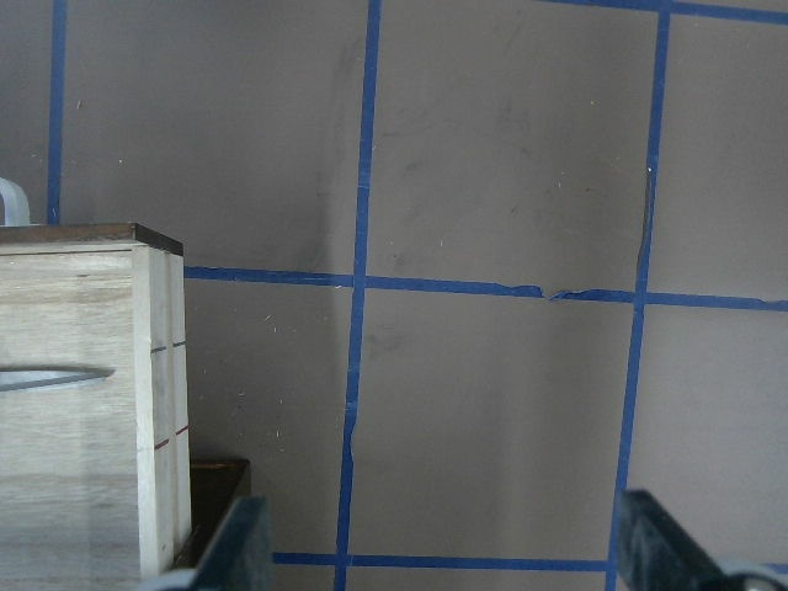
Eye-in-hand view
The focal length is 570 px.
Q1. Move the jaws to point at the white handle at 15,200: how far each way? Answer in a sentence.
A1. For a straight-on approach to the white handle at 15,200, shift the end effector 22.5 centimeters to the left and 9.5 centimeters up.

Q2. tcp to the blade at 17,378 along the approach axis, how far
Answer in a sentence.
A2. The axial distance from the jaws to the blade at 17,378 is 17.9 centimeters.

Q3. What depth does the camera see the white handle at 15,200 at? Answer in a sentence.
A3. The distance from the camera to the white handle at 15,200 is 31.6 centimeters.

